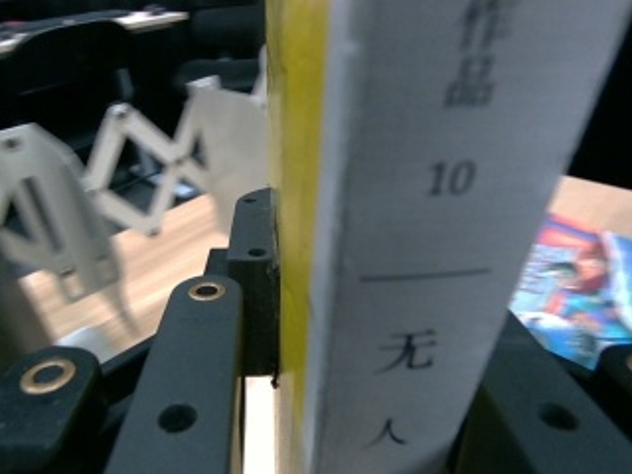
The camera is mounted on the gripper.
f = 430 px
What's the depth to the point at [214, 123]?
about 32.0 cm
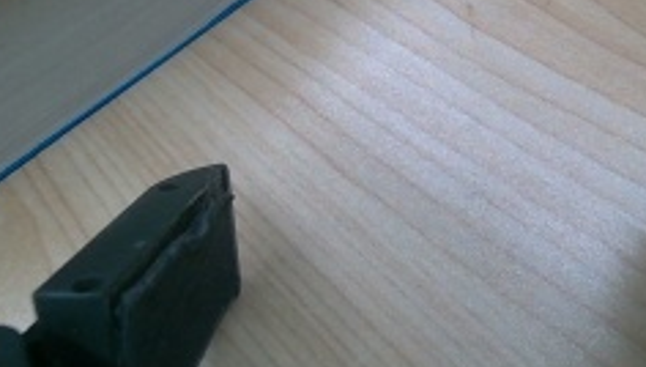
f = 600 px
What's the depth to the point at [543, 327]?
about 9.6 cm
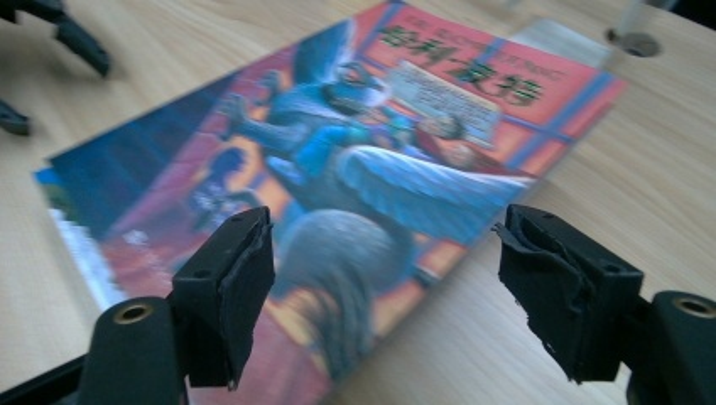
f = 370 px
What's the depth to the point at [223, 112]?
about 19.4 cm
